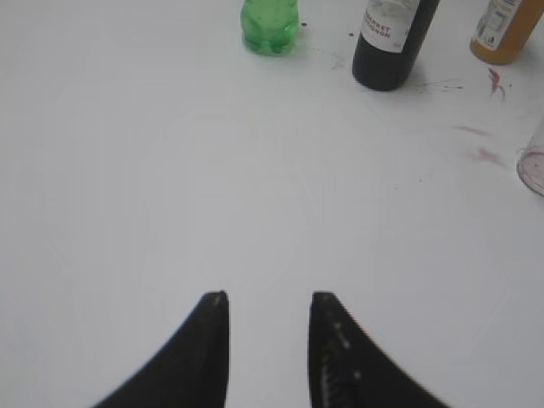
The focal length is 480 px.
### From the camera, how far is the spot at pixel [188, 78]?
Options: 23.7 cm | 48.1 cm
48.1 cm

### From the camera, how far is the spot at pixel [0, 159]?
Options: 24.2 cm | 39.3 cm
39.3 cm

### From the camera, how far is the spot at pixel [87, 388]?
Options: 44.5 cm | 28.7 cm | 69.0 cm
28.7 cm

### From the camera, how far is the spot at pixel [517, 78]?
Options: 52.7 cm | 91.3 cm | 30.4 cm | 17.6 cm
52.7 cm

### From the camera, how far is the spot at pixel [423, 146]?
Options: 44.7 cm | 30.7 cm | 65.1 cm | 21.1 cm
44.7 cm

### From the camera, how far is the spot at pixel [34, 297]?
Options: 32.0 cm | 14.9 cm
32.0 cm

